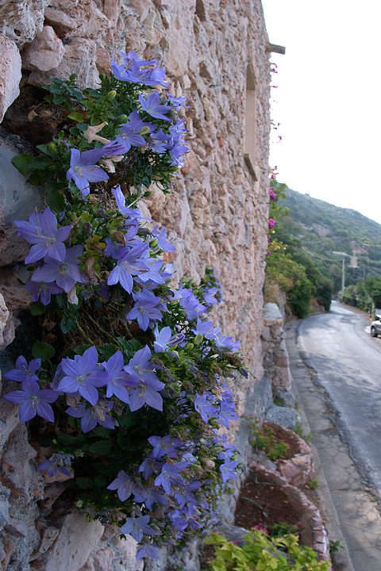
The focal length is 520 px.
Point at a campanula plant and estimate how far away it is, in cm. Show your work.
Pixel: (123, 321)
Opposite edges: (115, 63), (151, 555)
Size in the image = √((151 − 115)² + (555 − 63)²) = 493 px
Real size ≈ 50.7 cm
Distance = focal length × real size / size in the image = 520 × 50.7 / 493 = 53.5 cm
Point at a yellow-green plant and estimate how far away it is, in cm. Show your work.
Pixel: (264, 554)
Opposite edges: (205, 542), (329, 562)
Size in the image = √((329 − 205)² + (562 − 542)²) = 126 px
Real size ≈ 27.3 cm
Distance = focal length × real size / size in the image = 520 × 27.3 / 126 = 112.7 cm
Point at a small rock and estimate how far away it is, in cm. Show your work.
Pixel: (44, 51)
Opposite edges: (29, 69), (56, 36)
Size in the image = √((56 − 29)² + (69 − 36)²) = 43 px
Real size ≈ 4.4 cm
Distance = focal length × real size / size in the image = 520 × 4.4 / 43 = 53.2 cm
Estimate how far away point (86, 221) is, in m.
0.450
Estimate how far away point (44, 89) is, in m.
0.554
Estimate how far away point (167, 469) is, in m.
0.531
